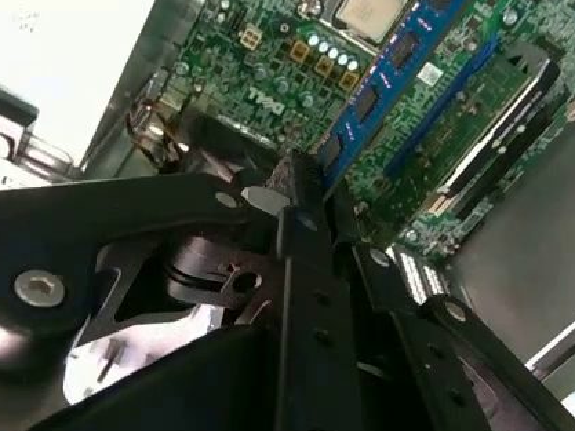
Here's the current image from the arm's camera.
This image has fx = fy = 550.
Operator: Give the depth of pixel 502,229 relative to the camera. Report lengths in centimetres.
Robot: 38.1 cm
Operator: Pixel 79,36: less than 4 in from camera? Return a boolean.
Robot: false
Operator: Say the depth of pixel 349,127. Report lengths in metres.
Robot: 0.159 m
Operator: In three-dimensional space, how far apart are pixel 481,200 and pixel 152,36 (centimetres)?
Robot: 25.5 cm
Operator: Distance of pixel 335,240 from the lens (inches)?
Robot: 5.3 in
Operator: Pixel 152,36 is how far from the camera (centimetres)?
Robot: 25.3 cm
